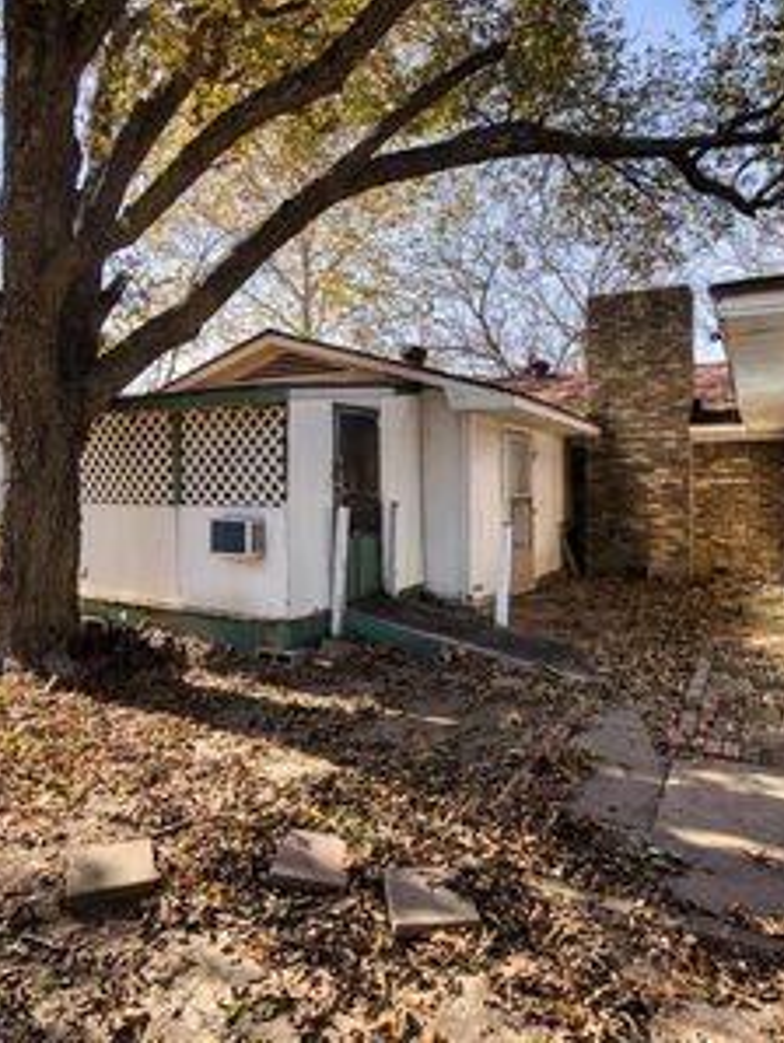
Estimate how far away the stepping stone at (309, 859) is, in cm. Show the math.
Edge pixels: (269, 862), (350, 862)
True span: about 35.0 cm
Span in the image = 350 - 269 = 81 px
Focal length: about 770 px
Distance from the camera = focal length * true span / span in the image = 770 * 35.0 / 81 = 332.7 cm
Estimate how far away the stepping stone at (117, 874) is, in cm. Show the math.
Edge pixels: (62, 879), (157, 862)
True span: about 39.9 cm
Span in the image = sqrt((157 - 62)^2 + (879 - 862)^2) = 97 px
Distance from the camera = focal length * true span / span in the image = 770 * 39.9 / 97 = 316.7 cm
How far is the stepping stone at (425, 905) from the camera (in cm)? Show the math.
Edge pixels: (386, 913), (479, 913)
True span: about 36.9 cm
Span in the image = 479 - 386 = 93 px
Distance from the camera = focal length * true span / span in the image = 770 * 36.9 / 93 = 305.5 cm
